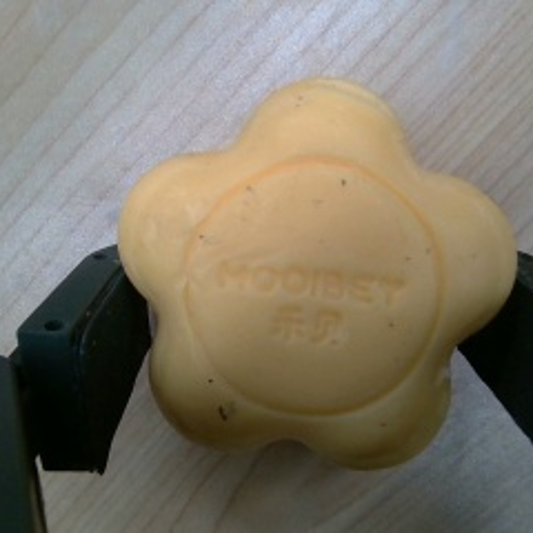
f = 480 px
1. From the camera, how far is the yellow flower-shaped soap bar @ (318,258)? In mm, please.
59 millimeters
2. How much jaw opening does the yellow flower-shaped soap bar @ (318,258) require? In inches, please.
2.0 inches
